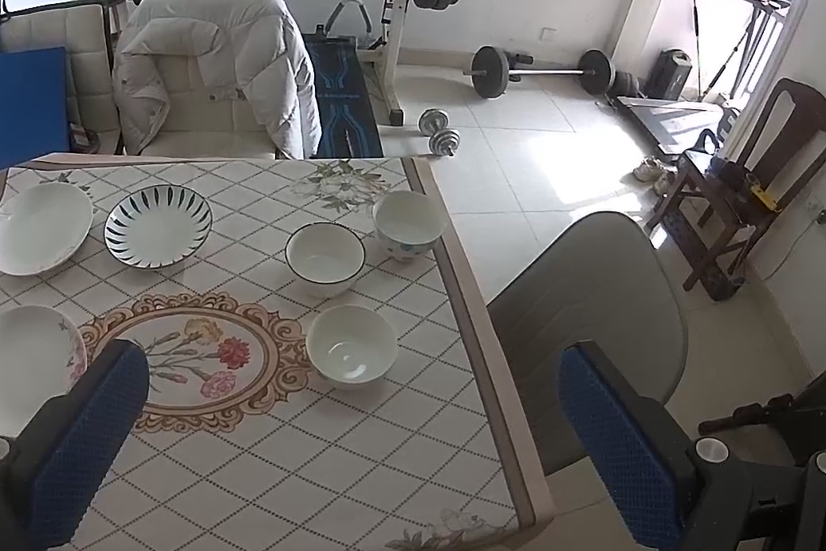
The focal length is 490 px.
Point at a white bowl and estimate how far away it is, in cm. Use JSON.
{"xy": [349, 339], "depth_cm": 63.2}
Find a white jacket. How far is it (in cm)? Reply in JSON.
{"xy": [243, 37], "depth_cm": 125.0}
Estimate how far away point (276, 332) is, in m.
0.655
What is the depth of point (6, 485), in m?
0.061
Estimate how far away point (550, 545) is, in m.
1.003
